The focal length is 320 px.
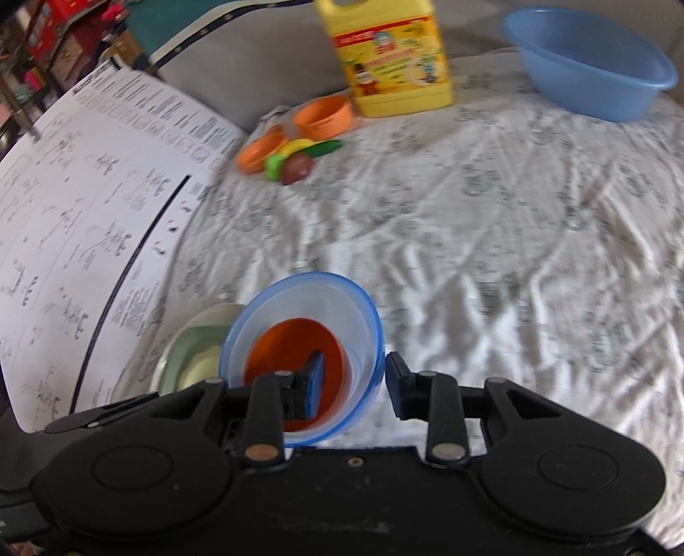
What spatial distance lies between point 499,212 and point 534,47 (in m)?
0.229

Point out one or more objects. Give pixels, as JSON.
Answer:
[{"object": "blue basin", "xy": [589, 56]}, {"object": "printed sheet", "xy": [86, 192]}]

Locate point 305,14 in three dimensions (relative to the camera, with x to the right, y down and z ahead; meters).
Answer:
(-0.088, -0.481, 0.414)

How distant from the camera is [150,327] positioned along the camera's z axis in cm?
39.6

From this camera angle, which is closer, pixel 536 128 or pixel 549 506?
pixel 549 506

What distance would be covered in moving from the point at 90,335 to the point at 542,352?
546 millimetres

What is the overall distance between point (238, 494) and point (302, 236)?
0.310m

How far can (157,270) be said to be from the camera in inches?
17.11

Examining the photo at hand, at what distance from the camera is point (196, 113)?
22.97 inches

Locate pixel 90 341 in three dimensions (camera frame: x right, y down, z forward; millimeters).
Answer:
(-390, 86, 342)

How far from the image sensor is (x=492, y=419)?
75 mm

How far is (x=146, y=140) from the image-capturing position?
48.7cm

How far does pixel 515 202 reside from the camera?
0.272m

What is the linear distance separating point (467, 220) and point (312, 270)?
157 mm

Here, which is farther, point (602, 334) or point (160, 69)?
point (160, 69)

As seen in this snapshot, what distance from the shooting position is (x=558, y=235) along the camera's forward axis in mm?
237

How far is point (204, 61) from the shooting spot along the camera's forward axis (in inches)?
20.22

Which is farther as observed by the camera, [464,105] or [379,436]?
[464,105]
